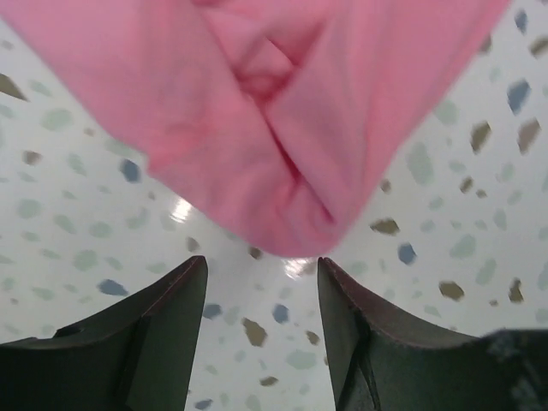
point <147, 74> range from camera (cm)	17.1
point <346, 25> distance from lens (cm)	16.1
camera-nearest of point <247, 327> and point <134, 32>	point <134, 32>
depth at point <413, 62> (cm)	18.3
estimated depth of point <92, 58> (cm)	17.8
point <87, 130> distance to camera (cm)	21.3
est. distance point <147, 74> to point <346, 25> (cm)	10.3
